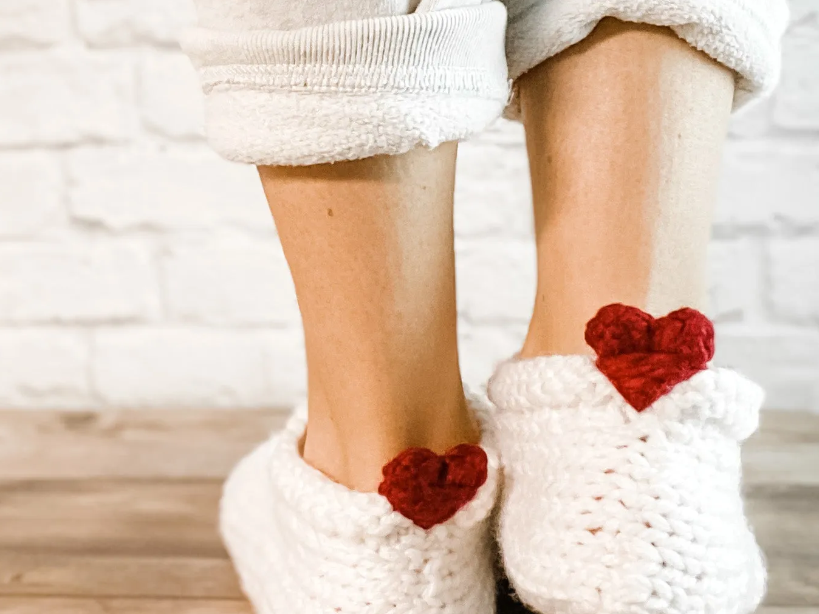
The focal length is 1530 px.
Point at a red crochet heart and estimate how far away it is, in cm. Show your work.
Pixel: (649, 350)
Edges: (594, 350), (714, 348)
Size in pixels = √((714 − 594)² + (350 − 348)²) = 120 px
Real size ≈ 4.7 cm
Depth = focal length × real size ÷ size in pixels = 1530 × 4.7 ÷ 120 = 59.9 cm
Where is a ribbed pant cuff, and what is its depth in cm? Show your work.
Pixel: (350, 85)
Edges: (208, 101), (505, 70)
Size in pixels = √((505 − 208)² + (101 − 70)²) = 299 px
Real size ≈ 11.1 cm
Depth = focal length × real size ÷ size in pixels = 1530 × 11.1 ÷ 299 = 56.8 cm
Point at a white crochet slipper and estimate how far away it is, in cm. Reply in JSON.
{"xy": [629, 481], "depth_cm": 58.9}
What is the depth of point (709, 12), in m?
0.587
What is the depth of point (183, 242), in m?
1.046
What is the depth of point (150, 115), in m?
1.013
